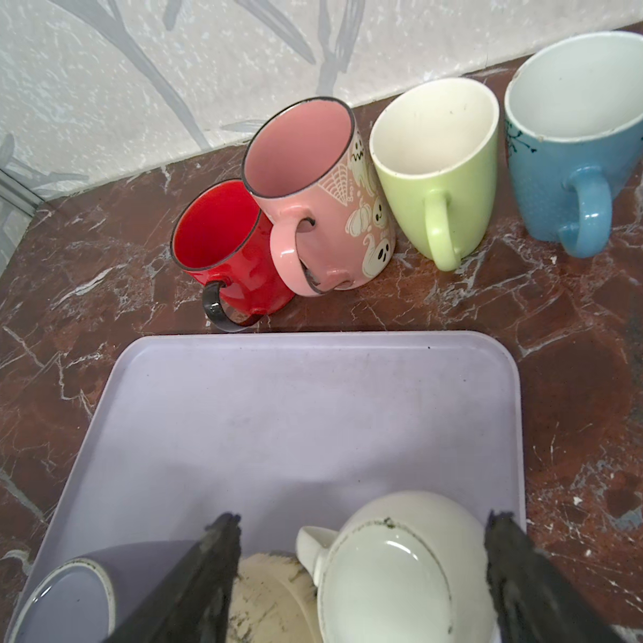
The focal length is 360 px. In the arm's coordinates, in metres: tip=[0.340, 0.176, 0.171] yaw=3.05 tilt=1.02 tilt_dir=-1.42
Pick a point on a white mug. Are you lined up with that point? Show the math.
White mug: pixel (397, 570)
Where the gripper would land, going straight down: (403, 533)
Error right in the image ≈ -0.003 m
Error up in the image ≈ -0.011 m
Image right, in the arm's axes = (cos(yaw), sin(yaw)) = (cos(3.05), sin(3.05)) = (-0.996, 0.091)
Image up, in the arm's axes = (-sin(yaw), cos(yaw)) = (-0.091, -0.996)
Move = error right · image right + error up · image up = -0.003 · (-0.996, 0.091) + (-0.011) · (-0.091, -0.996) = (0.004, 0.011) m
Goal = tip + move = (0.340, 0.176) + (0.004, 0.011) = (0.344, 0.187) m
Distance to move = √(0.004² + 0.011²) = 0.012 m
Lined up (within 0.02 m)? 0.012 < 0.02, so yes
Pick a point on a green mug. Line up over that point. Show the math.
Green mug: pixel (433, 132)
Where the gripper would land, going straight down: (403, 533)
Error right in the image ≈ 0.033 m
Error up in the image ≈ 0.241 m
Image right, in the arm's axes = (cos(yaw), sin(yaw)) = (cos(3.05), sin(3.05)) = (-0.996, 0.091)
Image up, in the arm's axes = (-sin(yaw), cos(yaw)) = (-0.091, -0.996)
Move = error right · image right + error up · image up = 0.033 · (-0.996, 0.091) + 0.241 · (-0.091, -0.996) = (-0.055, -0.237) m
Goal = tip + move = (0.340, 0.176) + (-0.055, -0.237) = (0.285, -0.061) m
Distance to move = √((-0.055)² + (-0.237)²) = 0.243 m
Already lined up (within 0.02 m)? 0.243 ≥ 0.02, so no
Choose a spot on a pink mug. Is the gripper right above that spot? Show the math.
Pink mug: pixel (341, 193)
Where the gripper would land, going straight down: (403, 533)
Error right in the image ≈ -0.030 m
Error up in the image ≈ 0.182 m
Image right, in the arm's axes = (cos(yaw), sin(yaw)) = (cos(3.05), sin(3.05)) = (-0.996, 0.091)
Image up, in the arm's axes = (-sin(yaw), cos(yaw)) = (-0.091, -0.996)
Move = error right · image right + error up · image up = -0.030 · (-0.996, 0.091) + 0.182 · (-0.091, -0.996) = (0.013, -0.184) m
Goal = tip + move = (0.340, 0.176) + (0.013, -0.184) = (0.353, -0.008) m
Distance to move = √(0.013² + (-0.184)²) = 0.184 m
Lined up (within 0.02 m)? 0.184 ≥ 0.02, so no
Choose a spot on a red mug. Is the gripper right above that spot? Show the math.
Red mug: pixel (219, 244)
Where the gripper would land, going straight down: (403, 533)
Error right in the image ≈ -0.172 m
Error up in the image ≈ 0.222 m
Image right, in the arm's axes = (cos(yaw), sin(yaw)) = (cos(3.05), sin(3.05)) = (-0.996, 0.091)
Image up, in the arm's axes = (-sin(yaw), cos(yaw)) = (-0.091, -0.996)
Move = error right · image right + error up · image up = -0.172 · (-0.996, 0.091) + 0.222 · (-0.091, -0.996) = (0.151, -0.237) m
Goal = tip + move = (0.340, 0.176) + (0.151, -0.237) = (0.491, -0.061) m
Distance to move = √(0.151² + (-0.237)²) = 0.281 m
Lined up (within 0.02 m)? 0.281 ≥ 0.02, so no
